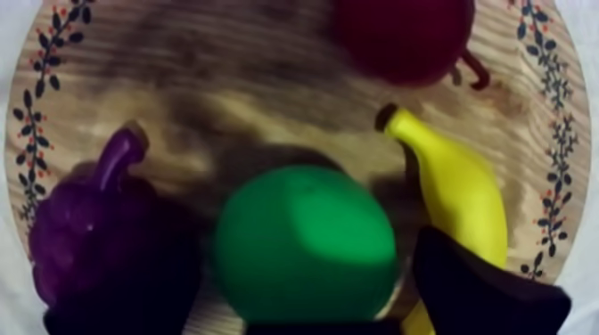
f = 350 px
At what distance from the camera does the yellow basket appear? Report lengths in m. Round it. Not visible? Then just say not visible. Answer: not visible
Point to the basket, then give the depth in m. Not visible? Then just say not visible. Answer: not visible
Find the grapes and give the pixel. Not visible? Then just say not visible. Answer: [98, 241]
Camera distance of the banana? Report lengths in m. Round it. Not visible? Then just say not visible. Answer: 0.13 meters
